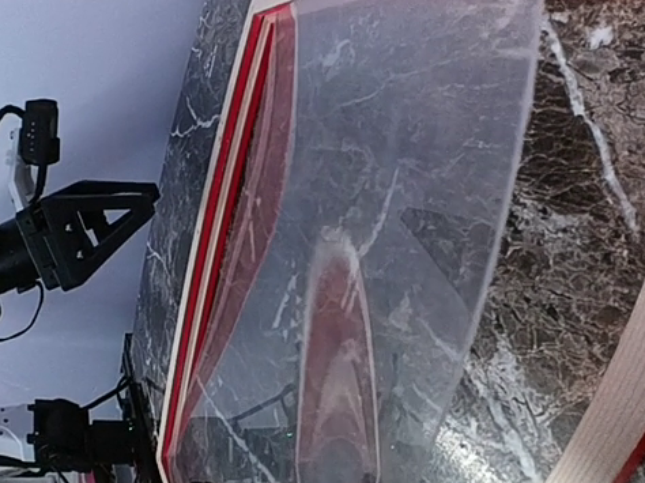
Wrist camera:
(1) Check which of the spot at (619, 168) and the spot at (151, 438) is farther from the camera. Use a full sentence.
Solution: Comparing the spot at (151, 438) and the spot at (619, 168), the more distant object is the spot at (151, 438).
(2) Could you estimate how far the spot at (188, 387) is from the camera (cm)? Use a full sentence.
Solution: The estimated depth of the spot at (188, 387) from the camera is 39.4 centimetres.
(3) Of the spot at (237, 89) and the spot at (316, 143), which is a longer way from the camera? Use a full sentence.
Solution: Of the spot at (237, 89) and the spot at (316, 143), the one farther from the camera is the spot at (237, 89).
(4) Pick the nearer of the spot at (595, 138) and the spot at (376, 176). Use a full sentence.
Solution: In the comparison between the spot at (595, 138) and the spot at (376, 176), the closer to the camera is the spot at (595, 138).
